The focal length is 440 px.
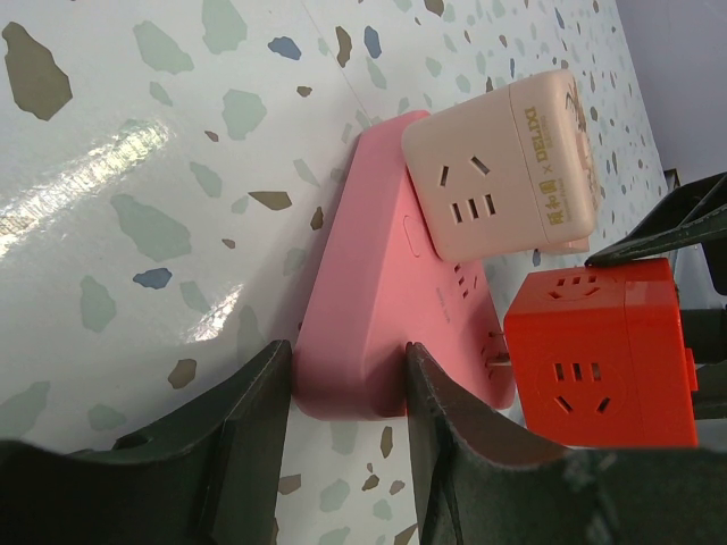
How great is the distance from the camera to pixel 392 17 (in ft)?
0.760

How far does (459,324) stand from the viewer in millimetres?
189

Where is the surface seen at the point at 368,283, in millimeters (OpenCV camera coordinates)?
(-1, 2, 144)

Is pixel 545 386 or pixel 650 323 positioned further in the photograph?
pixel 545 386

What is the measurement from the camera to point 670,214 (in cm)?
21.4

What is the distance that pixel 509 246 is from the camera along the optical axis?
0.162m

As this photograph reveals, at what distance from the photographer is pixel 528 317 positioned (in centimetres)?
16.9

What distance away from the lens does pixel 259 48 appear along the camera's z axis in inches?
6.78

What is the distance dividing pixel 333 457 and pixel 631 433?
0.115 metres

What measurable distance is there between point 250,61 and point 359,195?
66 millimetres

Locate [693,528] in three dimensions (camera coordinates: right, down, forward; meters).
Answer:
(0.022, 0.017, 0.030)

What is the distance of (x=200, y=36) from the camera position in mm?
155

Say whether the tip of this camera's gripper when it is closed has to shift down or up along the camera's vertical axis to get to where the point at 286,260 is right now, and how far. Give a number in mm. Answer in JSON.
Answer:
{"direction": "up", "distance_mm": 31}

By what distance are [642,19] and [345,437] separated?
0.649 m

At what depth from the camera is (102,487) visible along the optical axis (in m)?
0.043

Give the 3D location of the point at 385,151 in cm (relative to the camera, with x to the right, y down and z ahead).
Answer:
(0.6, -5.1, 18.0)

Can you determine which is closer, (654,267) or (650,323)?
(650,323)

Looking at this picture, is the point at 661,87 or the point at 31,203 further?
the point at 661,87

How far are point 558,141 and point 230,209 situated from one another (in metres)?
0.113

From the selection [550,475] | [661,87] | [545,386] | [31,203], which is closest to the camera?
[550,475]

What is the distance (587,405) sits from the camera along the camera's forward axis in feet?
0.550

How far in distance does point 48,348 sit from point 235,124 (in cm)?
9.5

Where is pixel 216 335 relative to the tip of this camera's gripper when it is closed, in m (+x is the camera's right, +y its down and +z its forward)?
(-0.045, -0.004, 0.003)

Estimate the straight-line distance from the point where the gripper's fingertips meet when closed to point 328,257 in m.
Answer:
0.033

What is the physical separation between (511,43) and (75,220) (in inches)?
12.63

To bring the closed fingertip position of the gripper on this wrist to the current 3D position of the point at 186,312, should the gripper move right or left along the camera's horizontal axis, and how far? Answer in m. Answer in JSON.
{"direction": "left", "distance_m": 0.052}

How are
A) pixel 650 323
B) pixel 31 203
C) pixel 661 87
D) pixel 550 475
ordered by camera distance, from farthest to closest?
1. pixel 661 87
2. pixel 650 323
3. pixel 31 203
4. pixel 550 475
